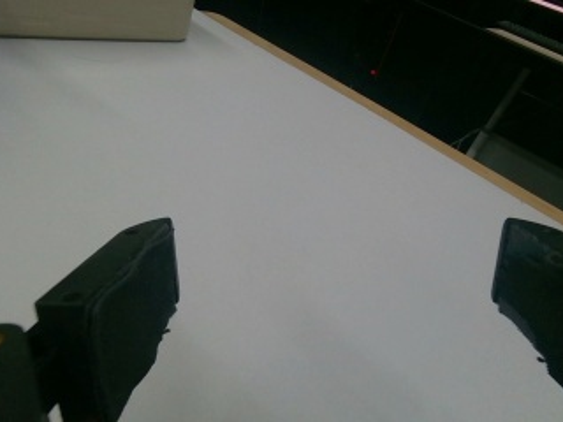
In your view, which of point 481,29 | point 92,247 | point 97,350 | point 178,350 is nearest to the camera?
point 97,350

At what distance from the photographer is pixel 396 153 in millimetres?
385

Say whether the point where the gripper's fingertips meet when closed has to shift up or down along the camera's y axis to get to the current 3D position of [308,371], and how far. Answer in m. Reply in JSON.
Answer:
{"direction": "down", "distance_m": 0.066}

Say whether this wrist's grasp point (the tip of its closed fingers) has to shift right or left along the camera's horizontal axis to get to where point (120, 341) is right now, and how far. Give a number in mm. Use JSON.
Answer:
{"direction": "left", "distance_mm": 44}

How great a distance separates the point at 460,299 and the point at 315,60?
1.517 metres

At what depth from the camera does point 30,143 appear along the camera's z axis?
241 millimetres

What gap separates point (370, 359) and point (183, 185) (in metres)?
0.153

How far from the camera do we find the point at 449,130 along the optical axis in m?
1.647

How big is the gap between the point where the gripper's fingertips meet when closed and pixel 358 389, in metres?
0.096

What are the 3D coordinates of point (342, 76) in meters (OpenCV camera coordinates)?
(0.275, -0.604, 1.700)

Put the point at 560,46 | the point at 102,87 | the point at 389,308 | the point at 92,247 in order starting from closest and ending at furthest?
the point at 92,247, the point at 389,308, the point at 102,87, the point at 560,46

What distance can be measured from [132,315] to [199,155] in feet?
0.721

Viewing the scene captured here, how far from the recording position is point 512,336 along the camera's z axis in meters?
0.224

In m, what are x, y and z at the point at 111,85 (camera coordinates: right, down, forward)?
(-0.142, -0.106, 0.328)

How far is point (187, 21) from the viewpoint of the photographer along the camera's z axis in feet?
1.463

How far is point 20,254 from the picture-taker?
0.179m

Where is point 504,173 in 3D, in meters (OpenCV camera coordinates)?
(0.943, -0.160, 1.560)

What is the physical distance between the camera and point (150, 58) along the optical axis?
39.6cm

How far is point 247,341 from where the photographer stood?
6.87 inches

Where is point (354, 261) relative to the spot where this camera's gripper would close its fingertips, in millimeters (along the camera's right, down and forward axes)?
(31, 25, 126)

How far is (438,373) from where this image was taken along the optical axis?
0.189m

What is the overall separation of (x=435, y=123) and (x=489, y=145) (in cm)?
24.9

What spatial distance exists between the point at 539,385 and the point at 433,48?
5.678ft

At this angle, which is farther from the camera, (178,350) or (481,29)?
(481,29)

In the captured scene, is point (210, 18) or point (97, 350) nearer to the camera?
point (97, 350)

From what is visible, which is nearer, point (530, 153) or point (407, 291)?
point (407, 291)

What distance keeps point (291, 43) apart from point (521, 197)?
132.2 cm
